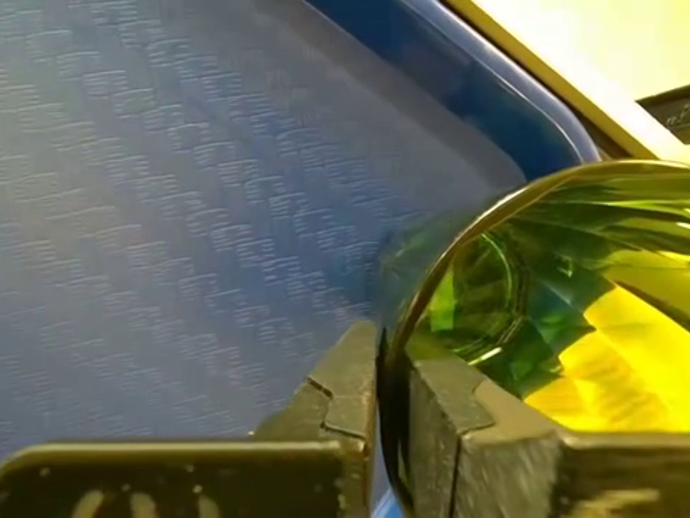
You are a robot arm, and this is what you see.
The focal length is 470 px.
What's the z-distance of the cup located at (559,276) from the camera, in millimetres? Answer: approx. 138 millimetres
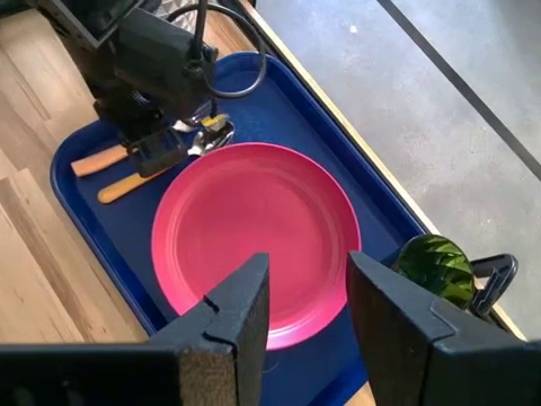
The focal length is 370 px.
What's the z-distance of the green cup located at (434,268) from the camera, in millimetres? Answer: approx. 397 millimetres
